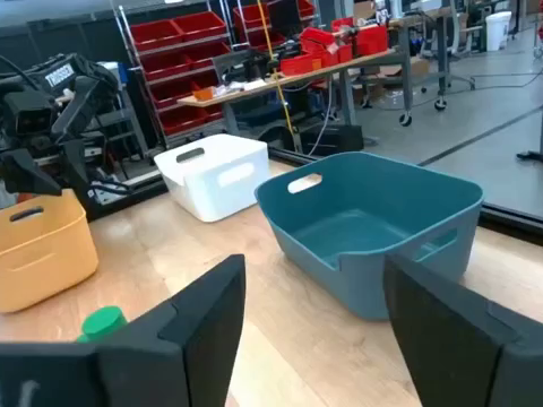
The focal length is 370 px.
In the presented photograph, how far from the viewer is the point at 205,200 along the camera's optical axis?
1.691 ft

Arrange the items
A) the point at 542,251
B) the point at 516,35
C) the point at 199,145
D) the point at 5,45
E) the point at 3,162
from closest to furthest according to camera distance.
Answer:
the point at 542,251 → the point at 3,162 → the point at 199,145 → the point at 5,45 → the point at 516,35

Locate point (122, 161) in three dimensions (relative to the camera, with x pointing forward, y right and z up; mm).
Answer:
(3923, -1586, 451)

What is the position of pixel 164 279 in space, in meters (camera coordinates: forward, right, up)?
(0.423, -0.123, -0.088)

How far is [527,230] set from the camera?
13.39 inches

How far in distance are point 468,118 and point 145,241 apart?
3525 mm

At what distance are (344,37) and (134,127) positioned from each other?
7.532 ft

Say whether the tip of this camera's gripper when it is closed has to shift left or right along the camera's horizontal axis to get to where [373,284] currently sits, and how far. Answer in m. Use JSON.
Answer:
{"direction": "right", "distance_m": 0.062}

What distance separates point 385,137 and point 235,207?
3.066m

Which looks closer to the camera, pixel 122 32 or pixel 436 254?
pixel 436 254

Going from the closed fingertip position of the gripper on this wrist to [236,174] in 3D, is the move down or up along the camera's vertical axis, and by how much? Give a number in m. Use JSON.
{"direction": "up", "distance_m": 0.060}

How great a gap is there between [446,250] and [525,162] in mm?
2539

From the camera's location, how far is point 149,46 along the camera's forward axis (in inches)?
142.91

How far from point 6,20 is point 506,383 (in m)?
4.592

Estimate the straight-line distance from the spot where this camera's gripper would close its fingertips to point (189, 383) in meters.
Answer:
0.056

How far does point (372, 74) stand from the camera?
3908 mm

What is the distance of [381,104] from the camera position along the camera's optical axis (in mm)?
4093

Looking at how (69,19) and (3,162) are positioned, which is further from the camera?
(69,19)

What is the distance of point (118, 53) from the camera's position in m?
3.755

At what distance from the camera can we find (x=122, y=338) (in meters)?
0.059

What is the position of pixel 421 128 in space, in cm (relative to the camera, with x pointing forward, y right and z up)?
(334.6, 138.0, 69.1)

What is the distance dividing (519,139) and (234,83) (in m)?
2.136

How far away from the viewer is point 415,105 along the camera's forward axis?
402.2cm

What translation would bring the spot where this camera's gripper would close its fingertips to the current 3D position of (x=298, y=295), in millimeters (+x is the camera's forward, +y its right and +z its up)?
(237, 13, -68)

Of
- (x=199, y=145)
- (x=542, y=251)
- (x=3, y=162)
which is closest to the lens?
(x=542, y=251)

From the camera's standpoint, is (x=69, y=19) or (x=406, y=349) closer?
(x=406, y=349)

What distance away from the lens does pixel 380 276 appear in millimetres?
257
